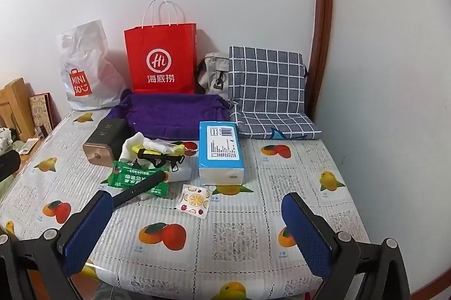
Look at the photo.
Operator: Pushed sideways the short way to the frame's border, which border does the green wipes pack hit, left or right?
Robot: left
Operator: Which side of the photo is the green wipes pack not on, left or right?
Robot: right
